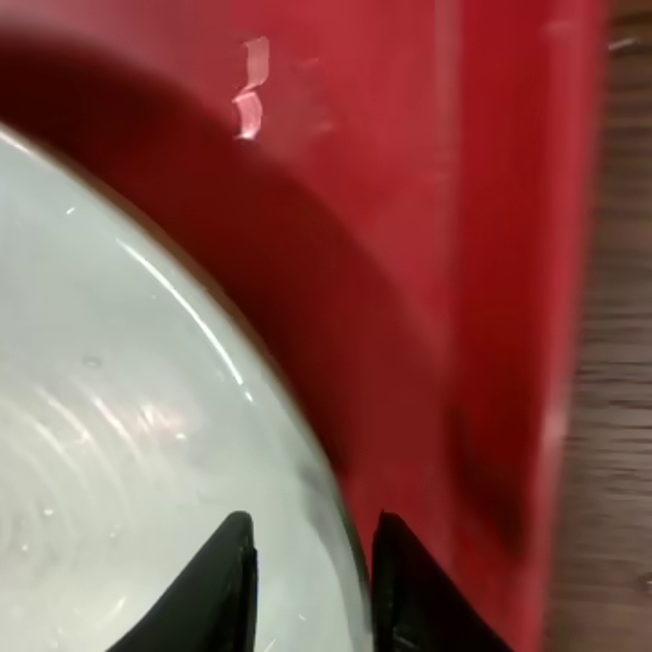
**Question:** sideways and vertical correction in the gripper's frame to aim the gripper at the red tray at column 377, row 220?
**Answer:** Right: 1.0 cm, then up: 4.8 cm.

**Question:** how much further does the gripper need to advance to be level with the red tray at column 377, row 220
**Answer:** 1.8 cm.

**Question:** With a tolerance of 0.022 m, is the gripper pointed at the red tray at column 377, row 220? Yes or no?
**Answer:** No.

